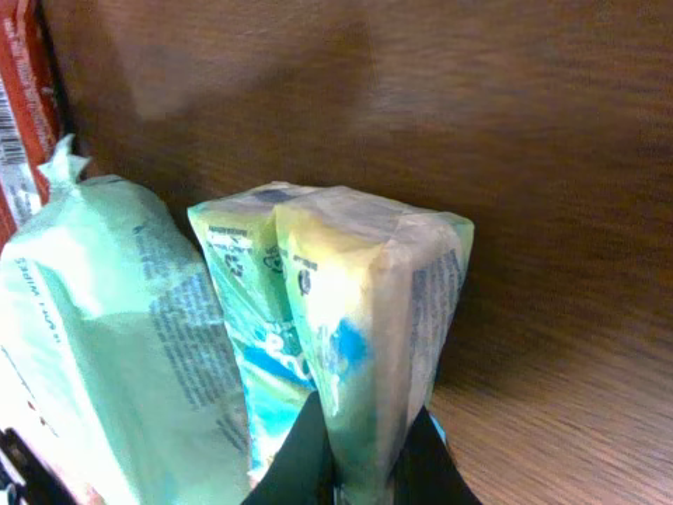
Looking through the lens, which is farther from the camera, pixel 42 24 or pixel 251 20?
pixel 42 24

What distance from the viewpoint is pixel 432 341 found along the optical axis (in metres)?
0.074

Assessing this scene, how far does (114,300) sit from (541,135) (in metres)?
0.095

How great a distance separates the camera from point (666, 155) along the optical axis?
58mm

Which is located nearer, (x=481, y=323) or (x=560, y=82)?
(x=560, y=82)

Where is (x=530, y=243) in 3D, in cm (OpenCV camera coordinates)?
(3.2, -0.2, 7.4)

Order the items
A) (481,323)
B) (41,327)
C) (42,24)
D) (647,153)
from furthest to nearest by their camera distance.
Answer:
(42,24)
(41,327)
(481,323)
(647,153)

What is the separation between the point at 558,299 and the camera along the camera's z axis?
0.243 ft

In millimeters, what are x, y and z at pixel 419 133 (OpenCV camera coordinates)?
(15, -21, 81)

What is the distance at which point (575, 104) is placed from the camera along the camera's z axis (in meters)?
0.063

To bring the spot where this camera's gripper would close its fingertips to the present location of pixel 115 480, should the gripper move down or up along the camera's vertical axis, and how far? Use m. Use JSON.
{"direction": "down", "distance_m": 0.024}

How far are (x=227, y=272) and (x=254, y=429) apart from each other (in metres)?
0.040

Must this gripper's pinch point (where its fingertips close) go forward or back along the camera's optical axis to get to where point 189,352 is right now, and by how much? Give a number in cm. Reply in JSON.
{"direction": "forward", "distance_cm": 2.2}

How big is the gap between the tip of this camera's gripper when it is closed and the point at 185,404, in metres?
0.051

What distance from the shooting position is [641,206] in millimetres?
62

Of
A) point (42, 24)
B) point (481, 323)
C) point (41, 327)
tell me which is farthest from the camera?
point (42, 24)

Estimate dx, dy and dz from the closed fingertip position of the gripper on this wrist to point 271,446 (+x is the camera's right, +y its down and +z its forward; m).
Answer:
(-0.020, 0.009, 0.008)

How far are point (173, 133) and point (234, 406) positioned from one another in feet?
0.254

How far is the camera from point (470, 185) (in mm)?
78

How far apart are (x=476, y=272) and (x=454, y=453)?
4.7 centimetres

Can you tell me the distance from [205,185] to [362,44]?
0.213ft

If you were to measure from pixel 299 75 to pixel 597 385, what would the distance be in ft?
0.266

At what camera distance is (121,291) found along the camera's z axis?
0.347 ft

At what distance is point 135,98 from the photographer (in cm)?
13.6

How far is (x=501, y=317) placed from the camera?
0.270ft

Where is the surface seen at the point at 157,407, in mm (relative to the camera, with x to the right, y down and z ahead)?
(-45, 39, 118)
